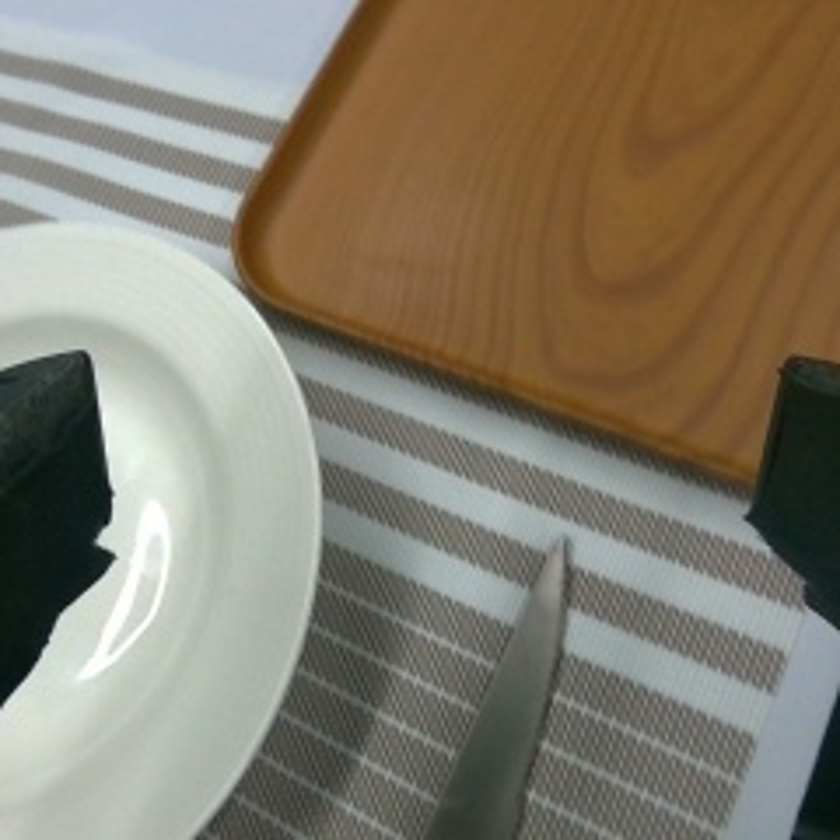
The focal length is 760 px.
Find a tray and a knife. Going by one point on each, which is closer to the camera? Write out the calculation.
Tray: at (607, 201), depth ≈ 24.5 cm
Knife: at (484, 796), depth ≈ 19.7 cm
Compare the depths: 19.7 < 24.5
Closer to the camera: knife
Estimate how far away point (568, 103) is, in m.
0.261
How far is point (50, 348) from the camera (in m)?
0.256
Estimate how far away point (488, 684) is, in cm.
20.6
